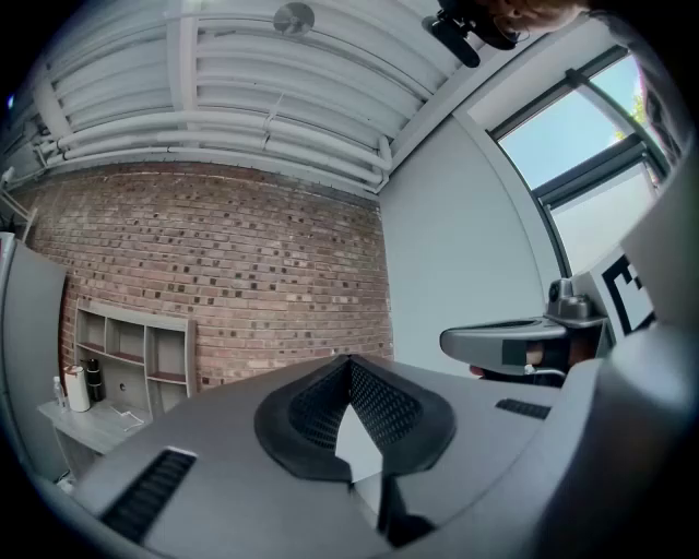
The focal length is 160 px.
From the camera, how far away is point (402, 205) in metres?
1.379

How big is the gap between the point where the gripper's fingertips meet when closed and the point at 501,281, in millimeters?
1011

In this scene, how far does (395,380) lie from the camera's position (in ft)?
0.210

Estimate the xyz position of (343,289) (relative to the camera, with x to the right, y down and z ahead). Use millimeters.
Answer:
(-38, 91, 1197)

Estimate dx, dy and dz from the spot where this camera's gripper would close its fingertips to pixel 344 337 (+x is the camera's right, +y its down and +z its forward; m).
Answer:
(-0.036, 0.367, 0.994)

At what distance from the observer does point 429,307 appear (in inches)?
42.22

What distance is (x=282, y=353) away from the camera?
900 millimetres

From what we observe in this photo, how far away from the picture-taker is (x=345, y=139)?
122.9 centimetres

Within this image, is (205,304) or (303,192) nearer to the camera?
(205,304)

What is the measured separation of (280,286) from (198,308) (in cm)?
51.1

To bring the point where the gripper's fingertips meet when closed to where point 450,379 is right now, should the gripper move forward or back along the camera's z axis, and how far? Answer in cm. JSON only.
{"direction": "back", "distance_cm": 5.1}

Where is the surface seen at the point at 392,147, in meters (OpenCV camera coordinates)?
(0.411, -1.214, 1.281)

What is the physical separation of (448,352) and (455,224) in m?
1.124

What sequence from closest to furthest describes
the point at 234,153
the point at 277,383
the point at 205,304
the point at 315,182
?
the point at 277,383, the point at 205,304, the point at 234,153, the point at 315,182

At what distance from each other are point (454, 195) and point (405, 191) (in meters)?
0.500

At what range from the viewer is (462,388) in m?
0.051

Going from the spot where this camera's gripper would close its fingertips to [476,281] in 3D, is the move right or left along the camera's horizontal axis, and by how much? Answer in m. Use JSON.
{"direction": "right", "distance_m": 0.742}

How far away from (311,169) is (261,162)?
1.370 feet

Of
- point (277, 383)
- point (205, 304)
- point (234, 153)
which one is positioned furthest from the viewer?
point (234, 153)

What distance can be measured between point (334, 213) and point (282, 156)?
24.52 inches

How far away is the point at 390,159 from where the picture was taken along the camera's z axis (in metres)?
1.188

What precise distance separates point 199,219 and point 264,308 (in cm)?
75.2

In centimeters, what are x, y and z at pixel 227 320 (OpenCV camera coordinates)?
(-69.4, 24.7, 80.7)

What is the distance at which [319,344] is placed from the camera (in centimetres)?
101.6

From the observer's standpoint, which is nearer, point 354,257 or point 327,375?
point 327,375

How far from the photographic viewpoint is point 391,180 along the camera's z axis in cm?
152.5

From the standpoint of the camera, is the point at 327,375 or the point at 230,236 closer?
the point at 327,375
